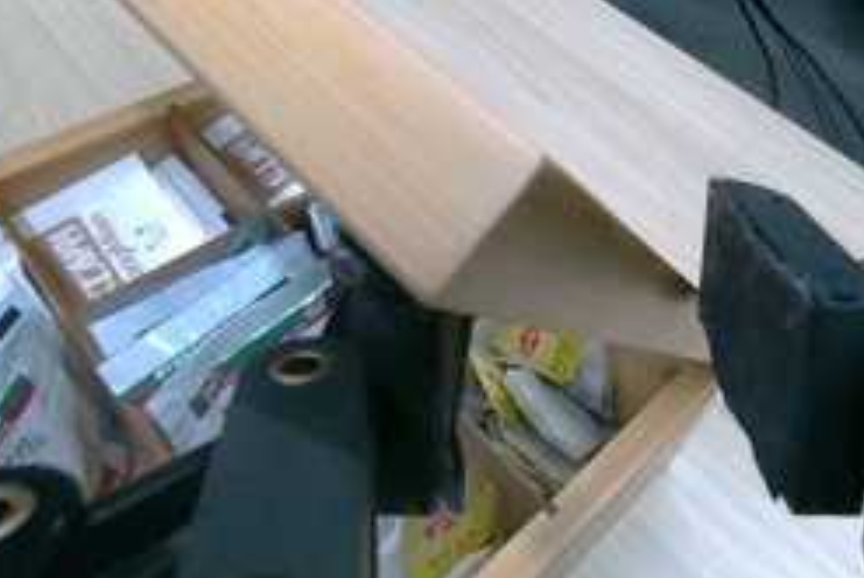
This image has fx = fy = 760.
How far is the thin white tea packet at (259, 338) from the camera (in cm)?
21.7
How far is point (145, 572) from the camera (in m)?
0.06
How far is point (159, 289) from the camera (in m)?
0.23
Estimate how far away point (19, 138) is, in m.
0.37
